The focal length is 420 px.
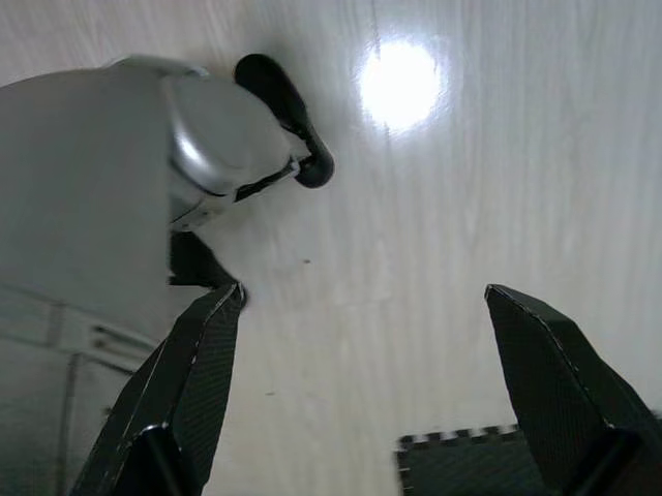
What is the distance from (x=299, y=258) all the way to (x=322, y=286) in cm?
5.6

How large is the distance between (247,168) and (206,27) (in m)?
0.36

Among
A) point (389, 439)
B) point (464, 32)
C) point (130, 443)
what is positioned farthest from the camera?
point (389, 439)

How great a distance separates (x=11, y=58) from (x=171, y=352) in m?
0.66

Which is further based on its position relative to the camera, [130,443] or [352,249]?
[352,249]

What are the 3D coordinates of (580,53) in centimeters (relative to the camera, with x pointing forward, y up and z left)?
(51.3, 23.9, -31.1)

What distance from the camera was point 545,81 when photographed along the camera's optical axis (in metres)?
0.53

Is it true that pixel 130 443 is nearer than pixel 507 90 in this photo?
Yes

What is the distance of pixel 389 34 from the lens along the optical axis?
511 millimetres

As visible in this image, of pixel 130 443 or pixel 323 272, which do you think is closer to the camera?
pixel 130 443

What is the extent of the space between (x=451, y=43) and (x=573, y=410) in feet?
1.75

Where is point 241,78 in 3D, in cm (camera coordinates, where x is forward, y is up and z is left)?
(50.6, 20.4, 10.8)

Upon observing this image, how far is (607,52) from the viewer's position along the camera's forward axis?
1.675 feet

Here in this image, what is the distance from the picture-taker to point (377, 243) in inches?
24.01

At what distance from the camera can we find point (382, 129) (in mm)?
554

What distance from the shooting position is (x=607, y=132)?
21.41 inches

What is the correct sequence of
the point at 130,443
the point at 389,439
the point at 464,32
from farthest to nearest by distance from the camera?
1. the point at 389,439
2. the point at 464,32
3. the point at 130,443

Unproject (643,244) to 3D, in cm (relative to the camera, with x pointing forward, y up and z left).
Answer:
(59.7, 0.1, -45.3)

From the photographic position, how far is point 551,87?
20.84 inches

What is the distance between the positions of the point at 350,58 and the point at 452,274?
0.34 meters

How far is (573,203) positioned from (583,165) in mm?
52

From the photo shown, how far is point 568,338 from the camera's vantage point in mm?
80

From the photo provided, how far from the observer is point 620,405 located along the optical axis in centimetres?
6.8
